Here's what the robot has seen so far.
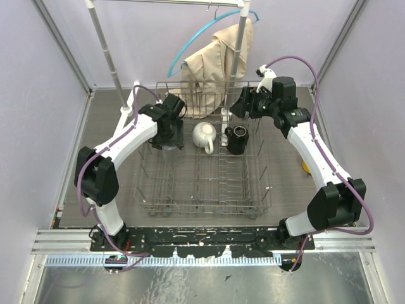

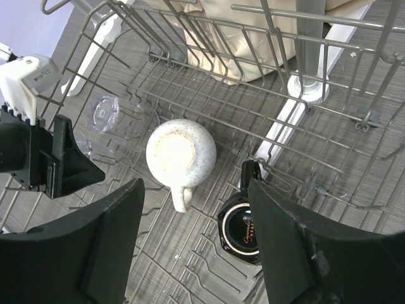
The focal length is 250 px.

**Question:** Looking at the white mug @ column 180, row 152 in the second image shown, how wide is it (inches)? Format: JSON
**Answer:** {"result_in": 3.5}

